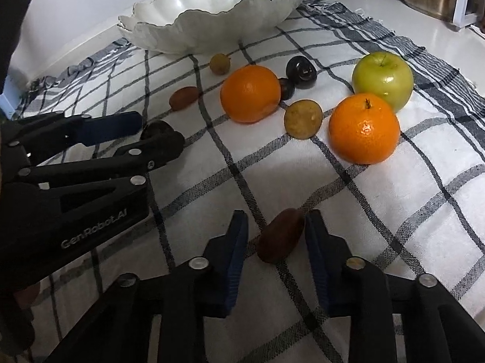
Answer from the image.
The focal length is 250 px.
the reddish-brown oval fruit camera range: 11.5 centimetres
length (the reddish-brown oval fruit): 3.4 centimetres
